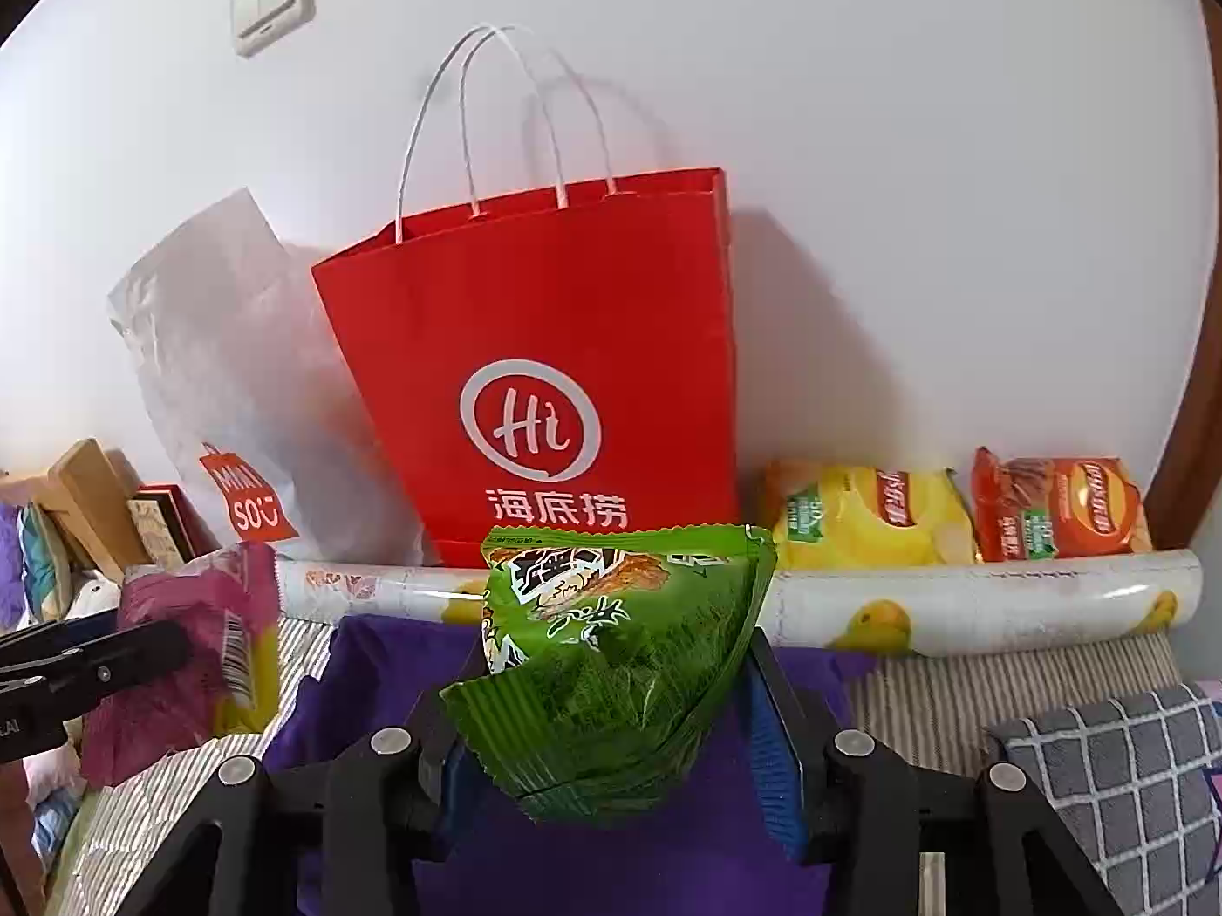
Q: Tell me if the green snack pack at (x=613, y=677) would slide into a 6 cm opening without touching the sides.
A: yes
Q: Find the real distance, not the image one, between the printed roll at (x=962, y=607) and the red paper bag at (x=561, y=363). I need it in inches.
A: They're about 10.6 in apart.
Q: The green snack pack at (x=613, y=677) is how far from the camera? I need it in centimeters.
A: 8.2 cm from the camera.
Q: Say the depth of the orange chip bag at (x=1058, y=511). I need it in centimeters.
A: Its depth is about 31.9 cm.
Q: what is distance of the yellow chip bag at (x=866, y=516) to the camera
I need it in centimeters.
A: 34.9 cm.
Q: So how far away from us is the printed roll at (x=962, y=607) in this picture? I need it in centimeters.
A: Estimated at 27.0 cm.
